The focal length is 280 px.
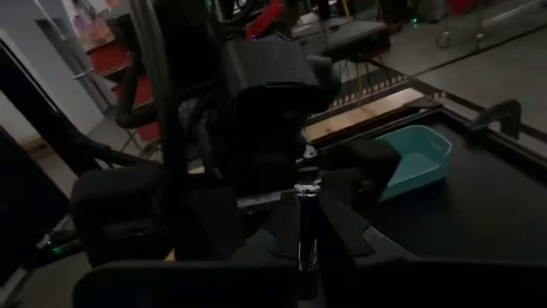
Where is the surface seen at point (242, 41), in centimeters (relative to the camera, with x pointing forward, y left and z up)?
(14.5, 1.8, 6.0)

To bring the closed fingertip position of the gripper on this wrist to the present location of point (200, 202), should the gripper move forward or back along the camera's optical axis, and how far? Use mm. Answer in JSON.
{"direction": "forward", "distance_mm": 23}

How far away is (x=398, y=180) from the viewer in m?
0.433

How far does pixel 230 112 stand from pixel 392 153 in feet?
0.354

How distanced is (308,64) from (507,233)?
373 millimetres

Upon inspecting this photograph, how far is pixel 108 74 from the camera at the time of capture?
2.238 meters

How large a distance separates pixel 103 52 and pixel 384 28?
2.168 meters

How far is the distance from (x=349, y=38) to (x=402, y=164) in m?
0.491

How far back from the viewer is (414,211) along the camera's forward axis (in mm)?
422

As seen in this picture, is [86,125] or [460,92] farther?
[86,125]

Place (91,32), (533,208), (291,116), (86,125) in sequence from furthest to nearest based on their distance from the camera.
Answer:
(86,125) > (91,32) > (533,208) > (291,116)

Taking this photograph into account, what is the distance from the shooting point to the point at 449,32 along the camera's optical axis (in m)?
3.095

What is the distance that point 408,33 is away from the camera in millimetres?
3786

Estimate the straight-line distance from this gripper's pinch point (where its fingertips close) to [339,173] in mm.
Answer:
62

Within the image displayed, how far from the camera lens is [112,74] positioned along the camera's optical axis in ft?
7.410

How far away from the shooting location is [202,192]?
13.4 centimetres

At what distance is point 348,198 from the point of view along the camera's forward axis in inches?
6.28

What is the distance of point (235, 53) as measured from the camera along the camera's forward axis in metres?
0.142

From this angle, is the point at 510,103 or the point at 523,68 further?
the point at 523,68

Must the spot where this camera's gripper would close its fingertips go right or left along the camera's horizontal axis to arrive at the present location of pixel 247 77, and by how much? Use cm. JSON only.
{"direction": "left", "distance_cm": 2.4}

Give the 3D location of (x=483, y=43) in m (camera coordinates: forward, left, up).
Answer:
(2.766, -2.095, 1.131)

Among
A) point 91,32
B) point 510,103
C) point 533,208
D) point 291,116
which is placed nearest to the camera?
point 291,116

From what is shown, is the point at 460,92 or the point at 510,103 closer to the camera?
the point at 510,103

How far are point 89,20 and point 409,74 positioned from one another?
9.215 ft

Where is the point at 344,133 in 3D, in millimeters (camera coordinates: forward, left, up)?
(663, -165, 51)

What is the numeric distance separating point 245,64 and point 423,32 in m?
4.291

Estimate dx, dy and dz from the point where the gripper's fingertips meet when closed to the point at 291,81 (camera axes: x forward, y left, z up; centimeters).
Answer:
(2.9, 0.3, 5.5)
